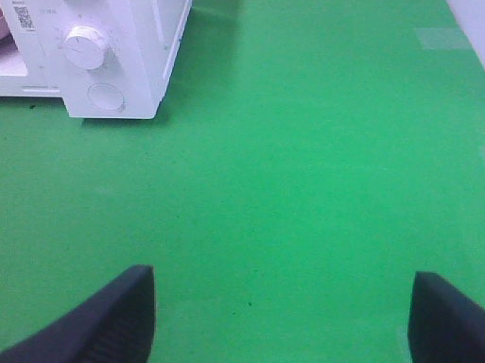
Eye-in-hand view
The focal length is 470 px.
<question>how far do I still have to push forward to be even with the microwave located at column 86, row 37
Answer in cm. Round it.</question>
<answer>35</answer>
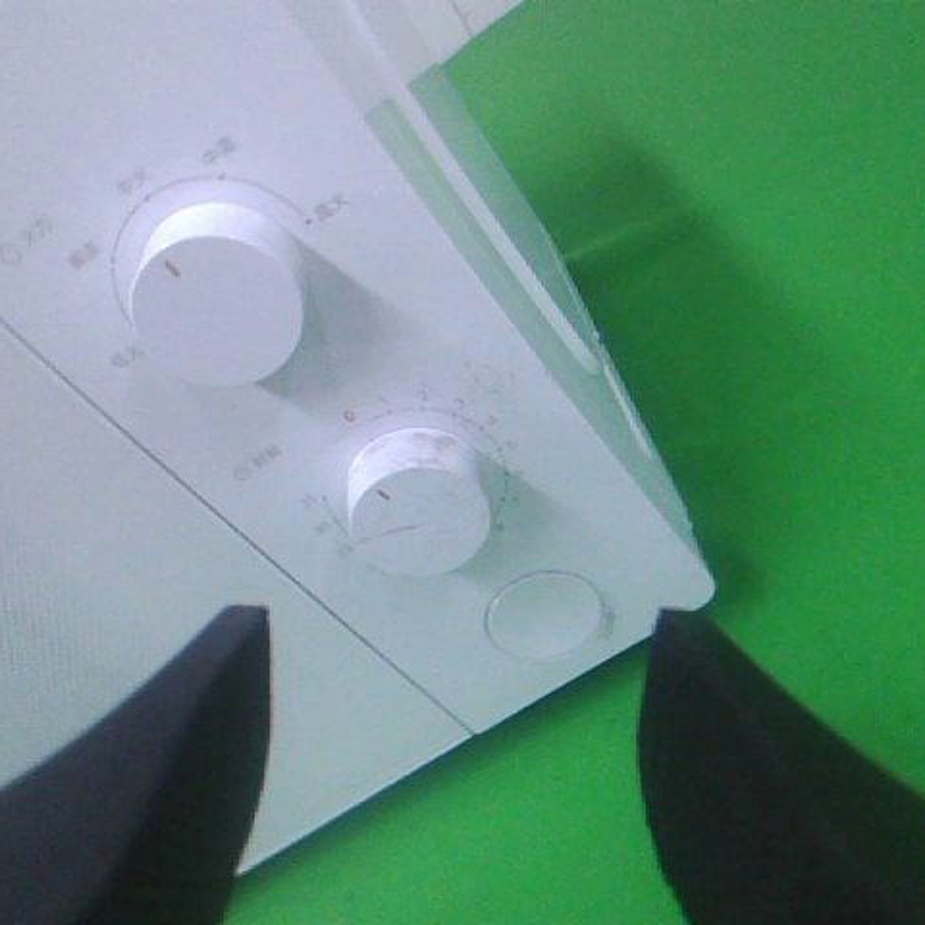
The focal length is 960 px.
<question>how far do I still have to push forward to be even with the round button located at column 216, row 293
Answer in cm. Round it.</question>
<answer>10</answer>
